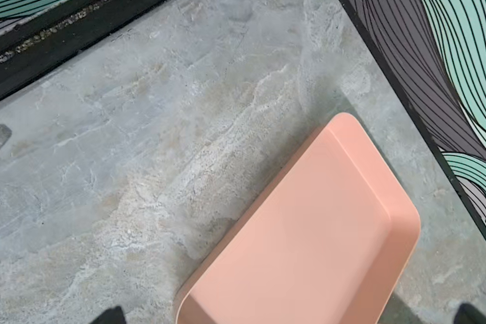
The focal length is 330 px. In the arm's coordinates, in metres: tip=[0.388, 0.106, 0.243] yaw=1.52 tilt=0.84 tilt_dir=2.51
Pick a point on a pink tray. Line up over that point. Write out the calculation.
Pink tray: at (404, 236)
Spot straight below the gripper: (148, 240)
Error right in the picture ≈ 0.302 m
Error up in the picture ≈ -0.010 m
Picture right, in the arm's axes = (cos(yaw), sin(yaw)) = (cos(1.52), sin(1.52)) = (0.051, 0.999)
Picture up, in the arm's axes = (-sin(yaw), cos(yaw)) = (-0.999, 0.051)
Move = error right * picture right + error up * picture up = 0.302 * (0.051, 0.999) + (-0.010) * (-0.999, 0.051) = (0.025, 0.301) m
New position = tip + move = (0.388, 0.106) + (0.025, 0.301) = (0.413, 0.407) m
Distance to move = sqrt(0.025^2 + 0.301^2) = 0.302 m
Lined up to begin with (within 0.02 m)? 0.302 >= 0.02, so no
